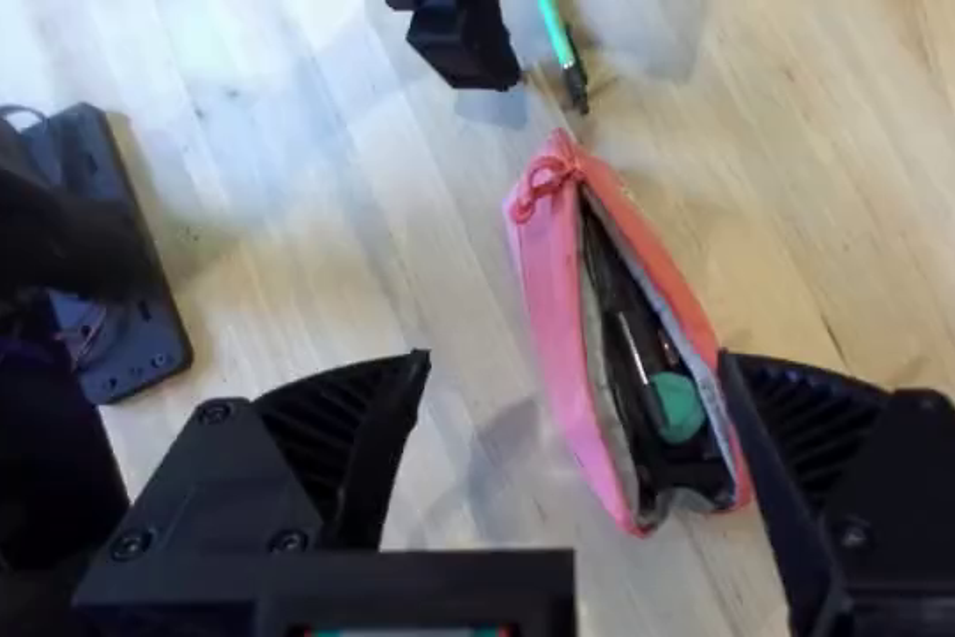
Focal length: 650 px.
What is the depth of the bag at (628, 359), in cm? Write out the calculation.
Actual span ≈ 20.9 cm
Opposite edges: (575, 143), (667, 514)
Apparent span = √((667 − 575)² + (514 − 143)²) = 382 px
Depth = focal length × actual span ÷ apparent span = 650 × 20.9 ÷ 382 = 35.6 cm
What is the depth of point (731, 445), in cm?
30.6
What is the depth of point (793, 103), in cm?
42.6
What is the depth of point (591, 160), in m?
0.343
